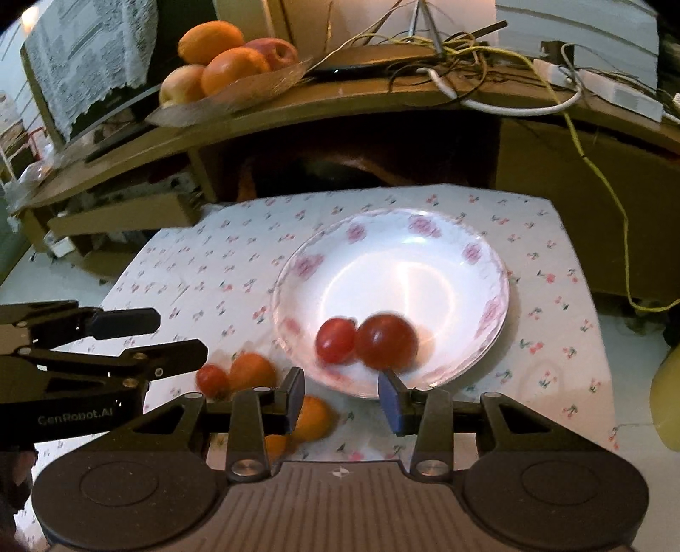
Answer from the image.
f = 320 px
depth to point 102,153	20.4 inches.
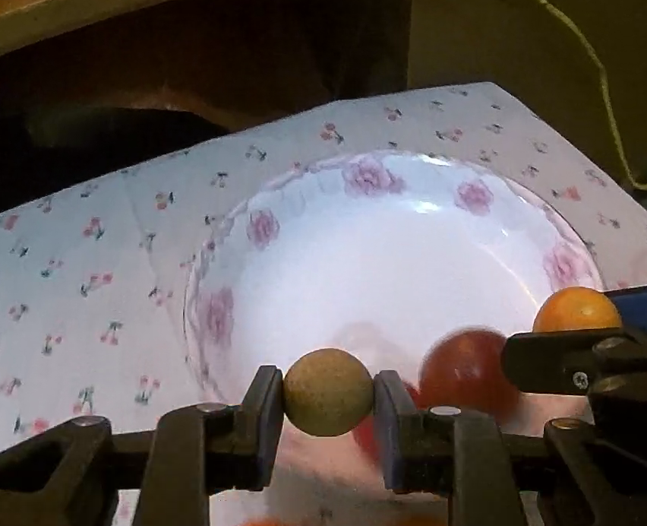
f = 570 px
depth to point 440,206	11.2 inches.
